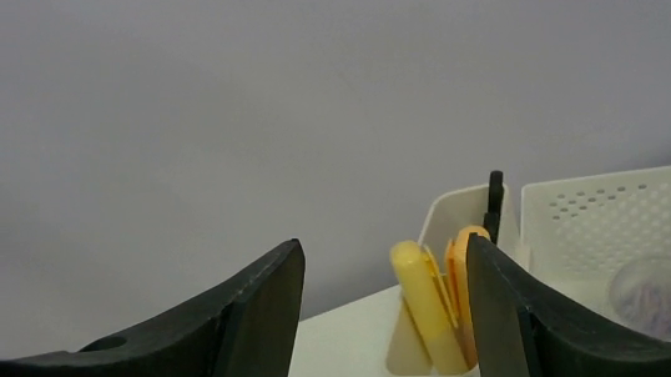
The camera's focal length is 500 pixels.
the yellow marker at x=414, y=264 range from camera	209 mm.
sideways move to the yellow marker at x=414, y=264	11 mm right.
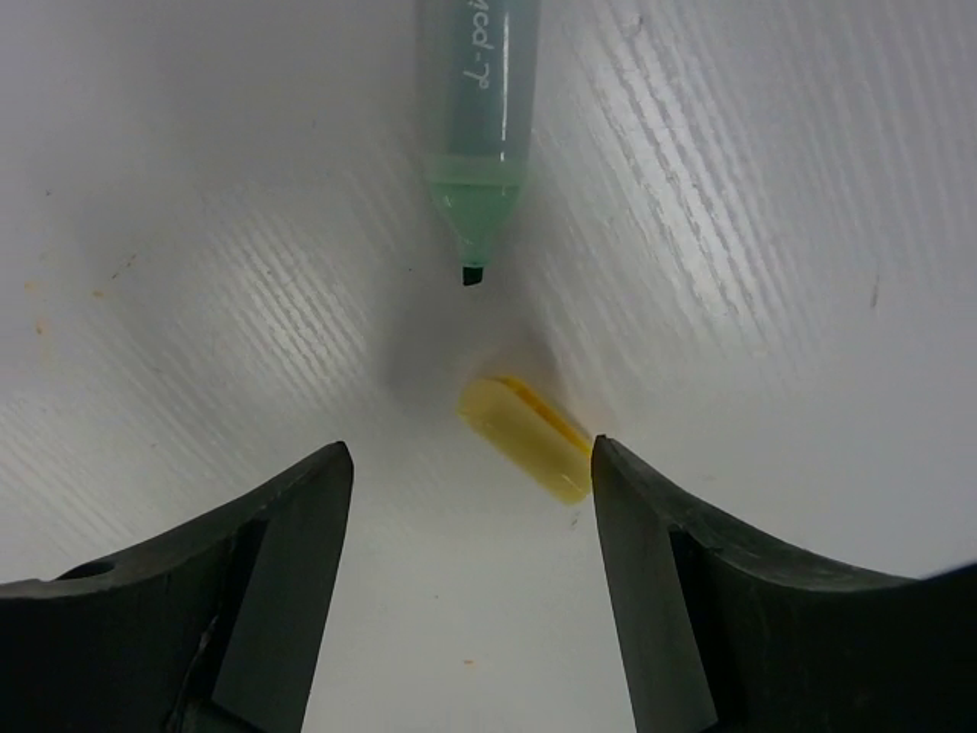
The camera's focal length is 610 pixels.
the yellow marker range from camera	161 mm.
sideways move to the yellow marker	9 mm right.
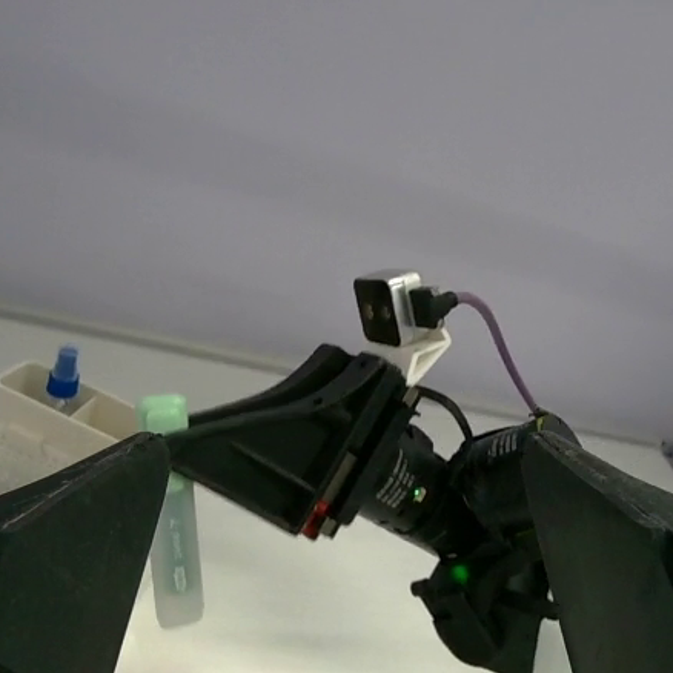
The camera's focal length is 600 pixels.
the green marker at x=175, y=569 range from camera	288 mm.
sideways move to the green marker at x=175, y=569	86 mm left.
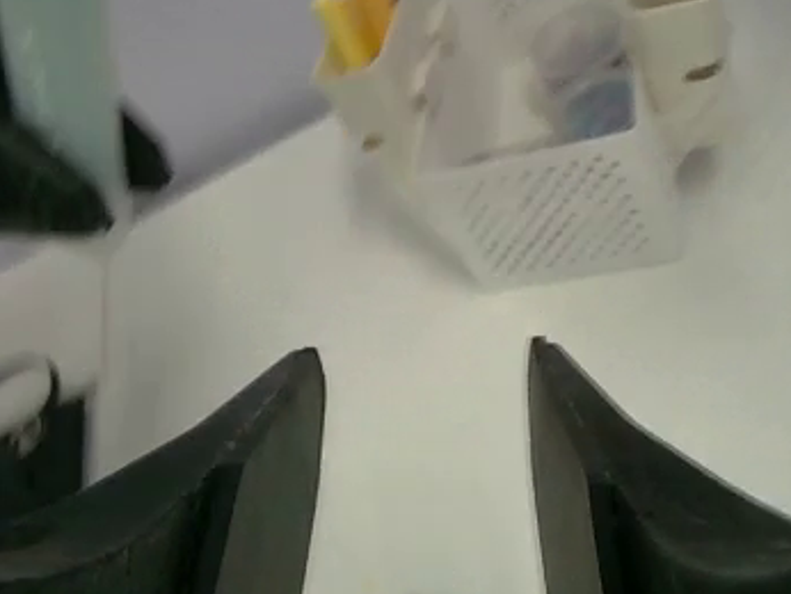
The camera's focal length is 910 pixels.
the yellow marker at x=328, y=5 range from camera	474 mm.
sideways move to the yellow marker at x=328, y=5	61 mm left.
